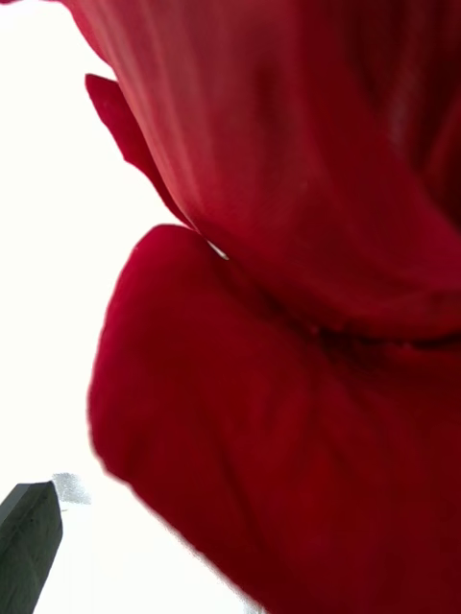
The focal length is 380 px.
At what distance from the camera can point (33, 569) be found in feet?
0.30
